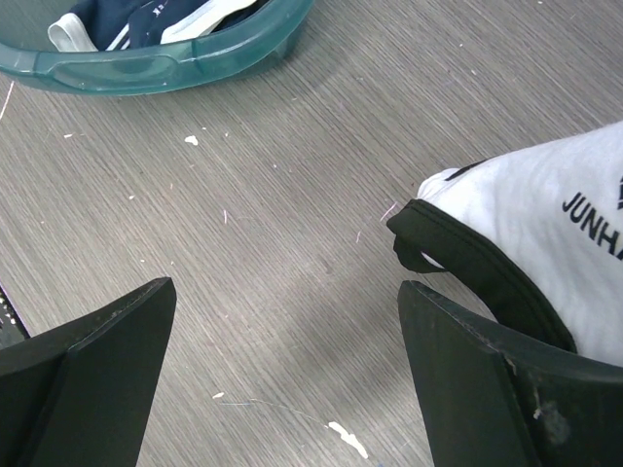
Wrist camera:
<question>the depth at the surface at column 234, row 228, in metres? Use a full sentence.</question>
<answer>In this image, the depth of the surface at column 234, row 228 is roughly 0.299 m.</answer>
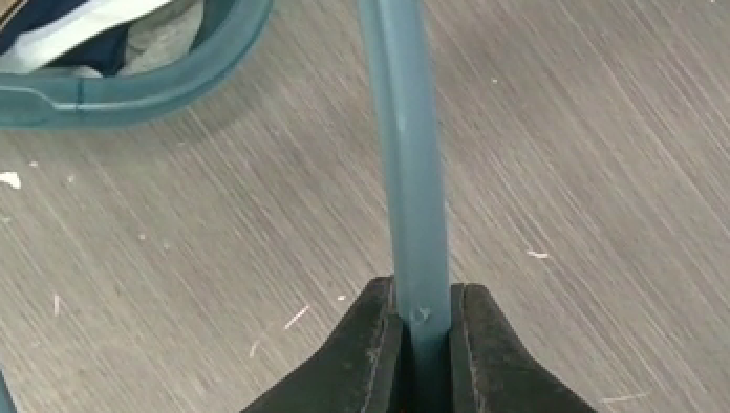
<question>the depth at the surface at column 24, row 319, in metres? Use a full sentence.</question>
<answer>In this image, the depth of the surface at column 24, row 319 is roughly 0.442 m.</answer>
